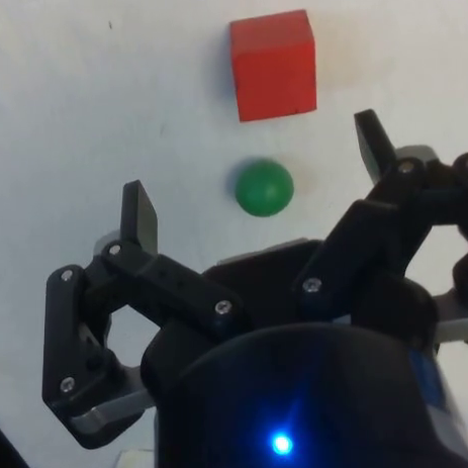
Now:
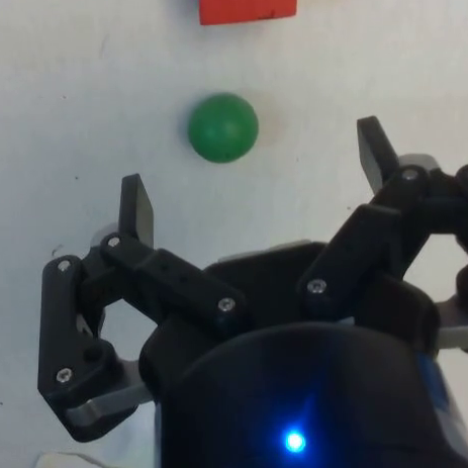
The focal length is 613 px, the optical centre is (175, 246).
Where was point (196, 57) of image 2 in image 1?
[238, 133]
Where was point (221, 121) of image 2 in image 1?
[262, 186]
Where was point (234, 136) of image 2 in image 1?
[273, 197]
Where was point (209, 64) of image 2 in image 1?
[249, 137]
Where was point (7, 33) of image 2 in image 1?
[85, 126]
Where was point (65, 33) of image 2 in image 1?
[131, 123]
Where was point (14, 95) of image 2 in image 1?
[92, 170]
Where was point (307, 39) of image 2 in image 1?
[331, 114]
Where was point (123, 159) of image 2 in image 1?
[182, 213]
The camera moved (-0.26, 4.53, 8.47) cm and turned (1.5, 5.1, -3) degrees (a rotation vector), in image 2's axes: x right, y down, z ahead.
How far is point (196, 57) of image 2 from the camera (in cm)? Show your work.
In image 1: (238, 133)
Lens distortion: small
Without the rotation = (238, 133) rotated by (-1.5, -5.1, 3) degrees = (188, 152)
Shift in y = 152 - 57 = 95 px
Pixels from centre = 152 - 246 = -94 px
Depth = (focal length · move down - pixels from centre · move ahead) / shift = (613 · 4.53 - (-94) · 8.47) / 95 = (2776.89 - (-796.18)) / 95 = 3573.07 / 95 = 37.6 cm
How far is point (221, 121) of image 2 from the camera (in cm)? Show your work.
In image 1: (262, 186)
Lens distortion: small
Without the rotation = (262, 186) rotated by (-1.5, -5.1, 3) degrees = (209, 206)
Shift in y = 206 - 121 = 85 px
Pixels from centre = 206 - 246 = -40 px
Depth = (focal length · move down - pixels from centre · move ahead) / shift = (613 · 4.53 - (-40) · 8.47) / 85 = (2776.89 - (-338.8)) / 85 = 3115.69 / 85 = 36.7 cm
